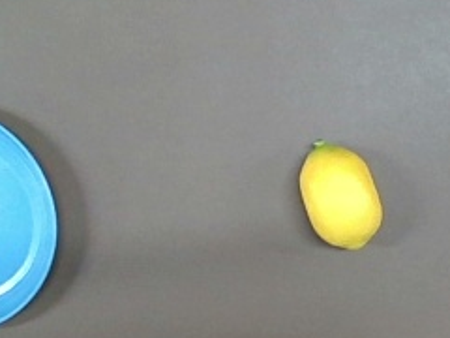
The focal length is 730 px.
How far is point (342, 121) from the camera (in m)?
0.618
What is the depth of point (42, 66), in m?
0.617
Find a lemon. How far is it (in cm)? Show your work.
Pixel: (340, 198)
Endpoints: (319, 142), (359, 249)
Size in the image = sqrt((359 - 319)^2 + (249 - 142)^2) = 114 px
True size ≈ 9.4 cm
Depth = focal length * true size / size in the image = 730 * 9.4 / 114 = 60.2 cm
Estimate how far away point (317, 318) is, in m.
0.652
